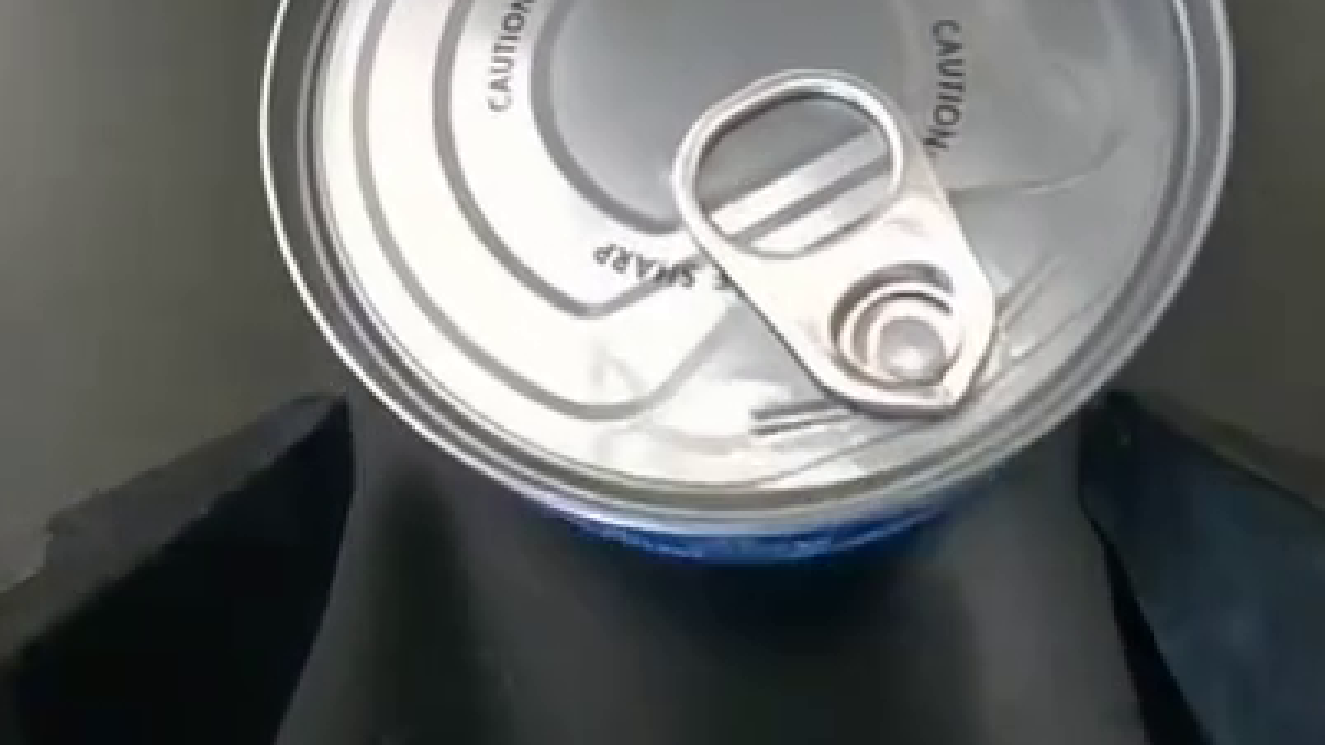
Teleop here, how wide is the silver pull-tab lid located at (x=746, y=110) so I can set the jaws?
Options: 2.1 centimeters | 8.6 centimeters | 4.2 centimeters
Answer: 2.1 centimeters
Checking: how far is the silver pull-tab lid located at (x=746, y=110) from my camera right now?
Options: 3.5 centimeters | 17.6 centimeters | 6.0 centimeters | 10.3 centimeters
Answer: 10.3 centimeters
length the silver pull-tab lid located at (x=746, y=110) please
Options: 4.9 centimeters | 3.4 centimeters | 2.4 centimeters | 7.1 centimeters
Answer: 3.4 centimeters
